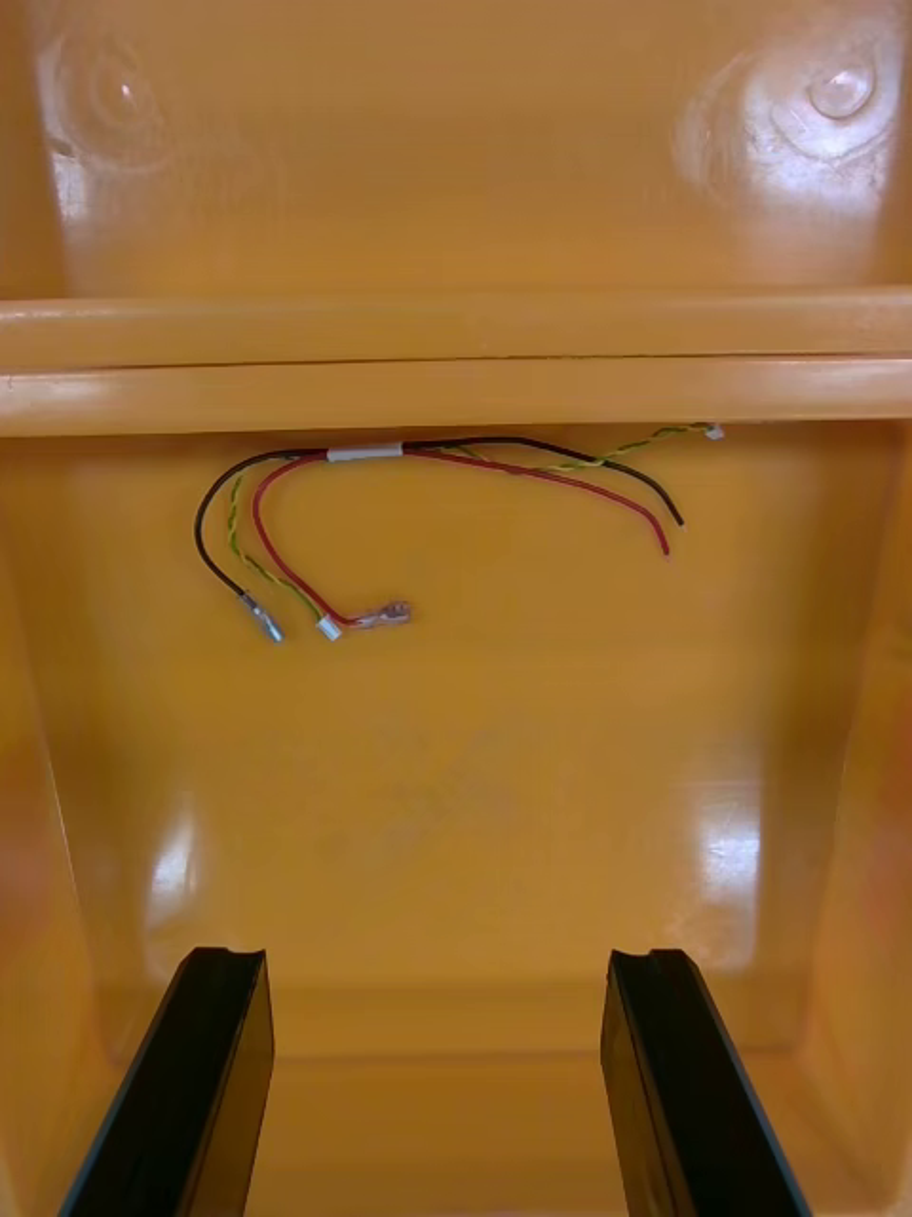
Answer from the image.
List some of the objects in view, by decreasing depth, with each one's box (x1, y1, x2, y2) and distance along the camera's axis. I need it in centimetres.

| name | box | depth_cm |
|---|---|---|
| wire harness | [194, 424, 724, 643] | 25.9 |
| yellow plastic bin | [0, 0, 912, 1217] | 22.4 |

